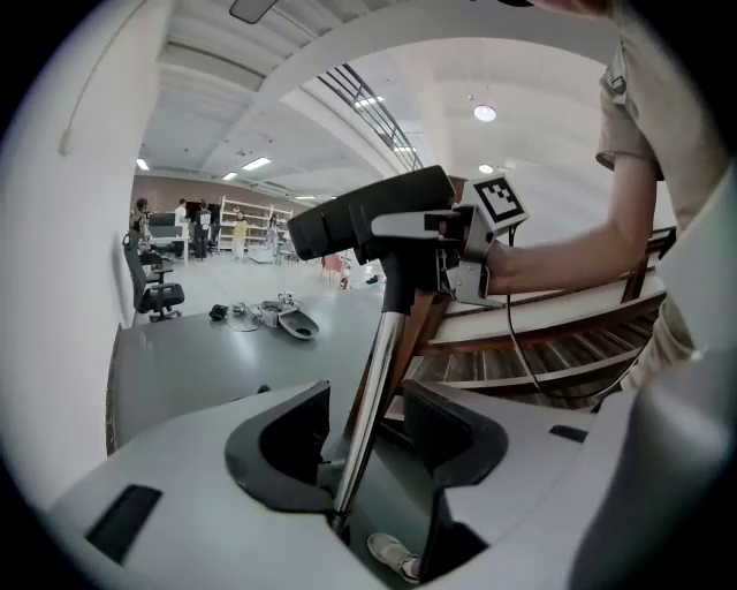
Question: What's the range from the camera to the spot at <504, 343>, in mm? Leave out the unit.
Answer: 456

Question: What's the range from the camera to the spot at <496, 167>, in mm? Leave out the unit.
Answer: 4565

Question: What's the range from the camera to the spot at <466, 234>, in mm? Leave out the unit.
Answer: 165

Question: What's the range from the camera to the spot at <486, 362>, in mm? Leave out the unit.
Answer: 1145

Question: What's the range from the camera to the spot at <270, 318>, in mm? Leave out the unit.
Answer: 1593

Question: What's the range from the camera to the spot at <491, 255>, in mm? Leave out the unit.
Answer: 172

